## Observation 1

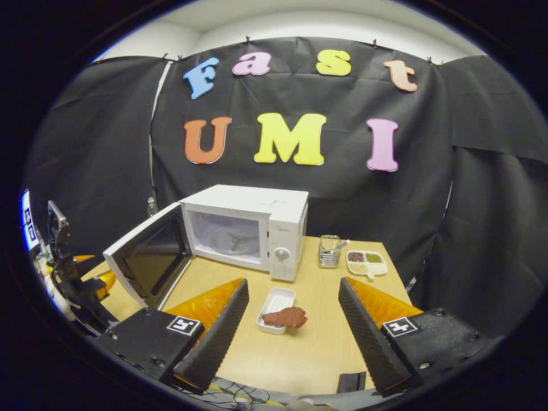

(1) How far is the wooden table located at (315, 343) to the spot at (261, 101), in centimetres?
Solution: About 117 centimeters apart.
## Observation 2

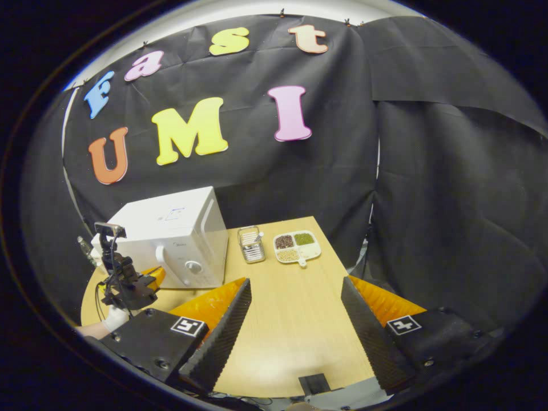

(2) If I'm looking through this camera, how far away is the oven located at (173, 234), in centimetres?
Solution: I'd estimate 38 centimeters.
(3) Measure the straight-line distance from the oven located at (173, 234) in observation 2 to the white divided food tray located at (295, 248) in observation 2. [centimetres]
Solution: roughly 43 centimeters
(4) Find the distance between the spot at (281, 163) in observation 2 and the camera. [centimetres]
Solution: I'd estimate 83 centimeters.
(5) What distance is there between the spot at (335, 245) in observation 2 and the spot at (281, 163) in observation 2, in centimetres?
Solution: Roughly 71 centimeters in a straight line.
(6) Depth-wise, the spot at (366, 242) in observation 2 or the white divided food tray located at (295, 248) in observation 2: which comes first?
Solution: The white divided food tray located at (295, 248) in observation 2 is closest.
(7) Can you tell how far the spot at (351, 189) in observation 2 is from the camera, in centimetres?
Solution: Around 92 centimeters.
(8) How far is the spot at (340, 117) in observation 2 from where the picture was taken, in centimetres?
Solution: 74 centimeters, roughly.
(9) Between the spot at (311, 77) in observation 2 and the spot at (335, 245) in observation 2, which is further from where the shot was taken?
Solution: the spot at (335, 245) in observation 2
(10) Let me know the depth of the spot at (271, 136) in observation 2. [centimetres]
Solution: It's about 77 centimeters away.
